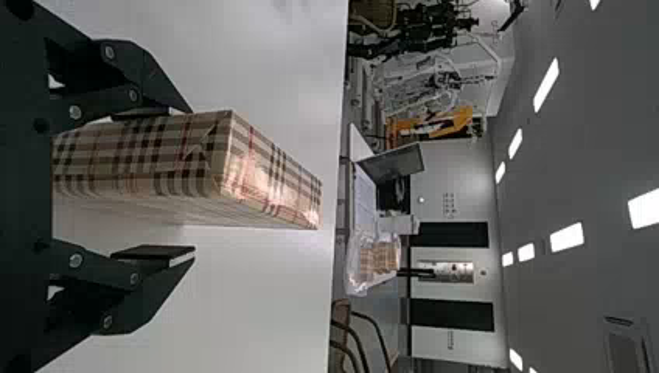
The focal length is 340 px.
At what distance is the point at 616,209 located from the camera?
3.414 meters

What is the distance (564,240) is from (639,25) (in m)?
2.894

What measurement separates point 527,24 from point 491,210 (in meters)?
5.322

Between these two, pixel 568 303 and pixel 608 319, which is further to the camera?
pixel 568 303

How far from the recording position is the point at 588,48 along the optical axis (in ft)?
12.816

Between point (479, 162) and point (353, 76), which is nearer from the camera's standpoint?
point (353, 76)

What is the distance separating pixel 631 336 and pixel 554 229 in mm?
2310

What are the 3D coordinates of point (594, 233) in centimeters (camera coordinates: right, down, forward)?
(302.7, 57.2, 389.9)

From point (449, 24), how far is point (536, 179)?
169.86 inches

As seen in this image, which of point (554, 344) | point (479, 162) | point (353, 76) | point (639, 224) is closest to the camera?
point (639, 224)

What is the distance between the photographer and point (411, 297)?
394.73 inches

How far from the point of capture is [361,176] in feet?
4.177

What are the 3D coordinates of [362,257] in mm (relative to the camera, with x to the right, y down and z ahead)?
(97, 249, 1163)

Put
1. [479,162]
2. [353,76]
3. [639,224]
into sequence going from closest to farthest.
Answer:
1. [639,224]
2. [353,76]
3. [479,162]

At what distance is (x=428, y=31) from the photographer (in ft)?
10.160

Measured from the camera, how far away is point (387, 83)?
507.8 centimetres

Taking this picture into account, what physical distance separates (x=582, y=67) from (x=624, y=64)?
37.93 inches

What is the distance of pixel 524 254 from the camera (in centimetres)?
693.4

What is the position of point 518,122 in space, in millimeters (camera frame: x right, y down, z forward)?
(3961, -1361, 7246)

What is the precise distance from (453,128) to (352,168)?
581.9 centimetres

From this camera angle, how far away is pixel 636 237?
3069mm

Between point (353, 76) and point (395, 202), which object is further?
point (353, 76)

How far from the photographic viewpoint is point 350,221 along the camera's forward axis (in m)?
1.129
